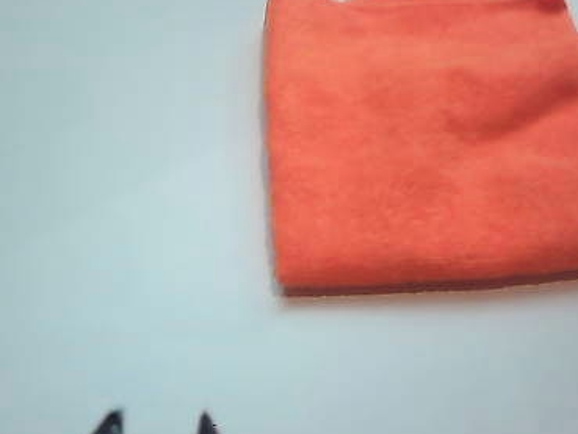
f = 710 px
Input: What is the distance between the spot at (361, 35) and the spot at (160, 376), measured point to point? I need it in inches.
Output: 8.0 in.
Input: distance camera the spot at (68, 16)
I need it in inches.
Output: 16.4 in.
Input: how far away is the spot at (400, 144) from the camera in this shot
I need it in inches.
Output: 12.1 in.
